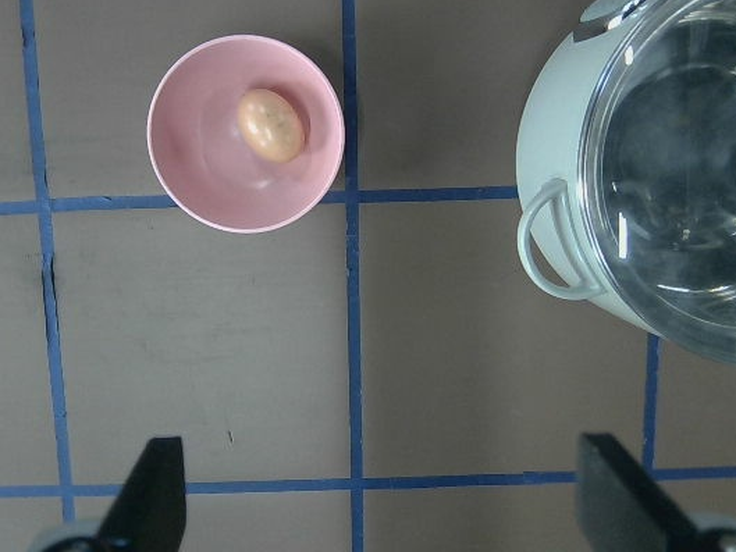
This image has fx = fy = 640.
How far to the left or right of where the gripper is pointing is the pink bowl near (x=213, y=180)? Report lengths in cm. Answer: 10 left
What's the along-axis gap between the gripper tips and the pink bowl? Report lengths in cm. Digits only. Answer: 32
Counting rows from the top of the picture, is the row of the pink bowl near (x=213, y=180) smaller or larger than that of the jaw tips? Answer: smaller
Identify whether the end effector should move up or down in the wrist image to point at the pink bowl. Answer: up
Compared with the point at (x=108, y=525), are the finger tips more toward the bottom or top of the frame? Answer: top
